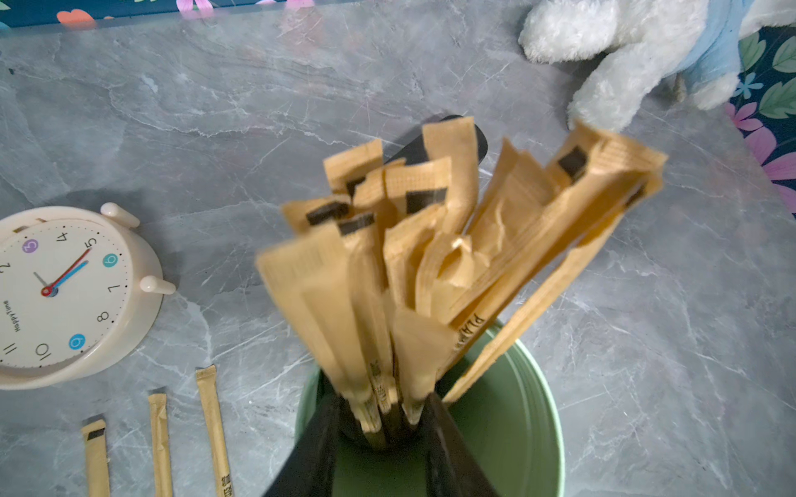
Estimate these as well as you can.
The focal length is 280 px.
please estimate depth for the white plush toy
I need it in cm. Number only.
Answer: 31.6
